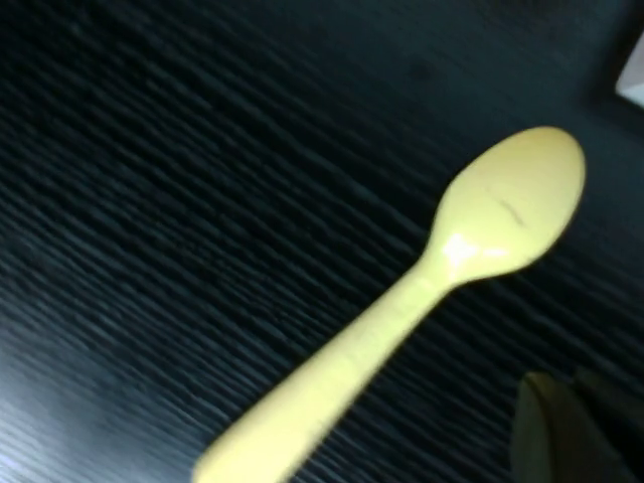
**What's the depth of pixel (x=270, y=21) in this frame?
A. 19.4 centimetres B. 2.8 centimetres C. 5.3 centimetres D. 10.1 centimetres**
A.

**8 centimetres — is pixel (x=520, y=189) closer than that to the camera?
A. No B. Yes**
A.

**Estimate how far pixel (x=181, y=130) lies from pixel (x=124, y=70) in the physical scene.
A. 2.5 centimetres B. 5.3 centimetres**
A.

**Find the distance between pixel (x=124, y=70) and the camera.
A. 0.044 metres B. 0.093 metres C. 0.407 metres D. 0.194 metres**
D.

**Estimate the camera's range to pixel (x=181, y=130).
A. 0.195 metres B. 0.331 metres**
A.

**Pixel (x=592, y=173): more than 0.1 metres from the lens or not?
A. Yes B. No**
A.

